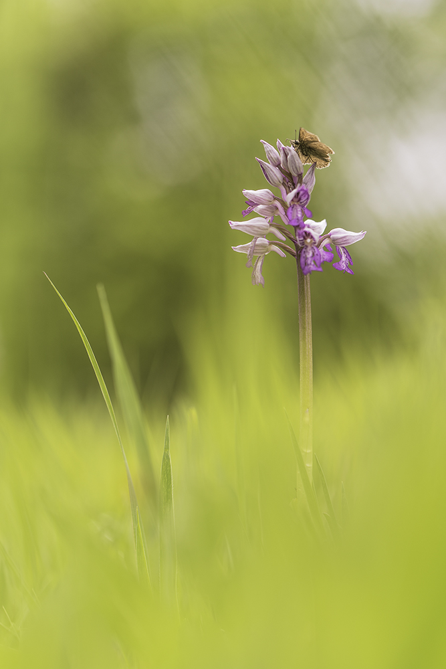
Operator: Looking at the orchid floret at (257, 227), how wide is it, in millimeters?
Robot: Maybe 8 mm.
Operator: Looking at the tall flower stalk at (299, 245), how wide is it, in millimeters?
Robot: Maybe 47 mm.
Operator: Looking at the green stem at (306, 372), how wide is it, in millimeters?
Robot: Maybe 4 mm.
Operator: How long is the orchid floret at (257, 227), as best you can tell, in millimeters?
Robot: Roughly 22 mm.
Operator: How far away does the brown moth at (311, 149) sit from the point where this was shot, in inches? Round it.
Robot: 9 in.
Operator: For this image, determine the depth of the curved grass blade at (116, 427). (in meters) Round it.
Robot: 0.19 m, roughly.
